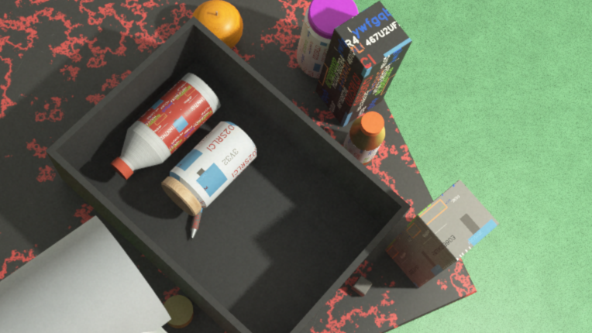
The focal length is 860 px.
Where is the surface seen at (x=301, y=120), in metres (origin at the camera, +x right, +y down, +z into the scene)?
(0.008, -0.060, 1.113)

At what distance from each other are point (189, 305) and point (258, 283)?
10.0cm

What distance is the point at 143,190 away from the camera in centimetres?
118.1

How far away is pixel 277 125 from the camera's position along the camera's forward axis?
119.5 cm

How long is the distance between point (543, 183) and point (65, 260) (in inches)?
71.89

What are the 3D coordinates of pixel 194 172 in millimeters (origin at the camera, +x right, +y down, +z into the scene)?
(-131, 8, 1120)

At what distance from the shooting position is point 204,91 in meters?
1.166

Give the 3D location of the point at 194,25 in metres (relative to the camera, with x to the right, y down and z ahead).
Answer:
(-0.135, -0.187, 1.136)

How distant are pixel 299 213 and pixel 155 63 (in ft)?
0.926

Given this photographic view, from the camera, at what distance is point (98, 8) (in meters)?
1.259

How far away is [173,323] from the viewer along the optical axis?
1.105 meters

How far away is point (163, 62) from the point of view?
1.147 metres

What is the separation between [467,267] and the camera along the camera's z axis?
209.3 centimetres

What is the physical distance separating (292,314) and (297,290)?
0.104ft

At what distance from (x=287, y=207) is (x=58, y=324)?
2.297ft

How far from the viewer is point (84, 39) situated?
48.91 inches

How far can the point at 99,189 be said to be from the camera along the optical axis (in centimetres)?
117.6

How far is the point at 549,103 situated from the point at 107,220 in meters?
1.446
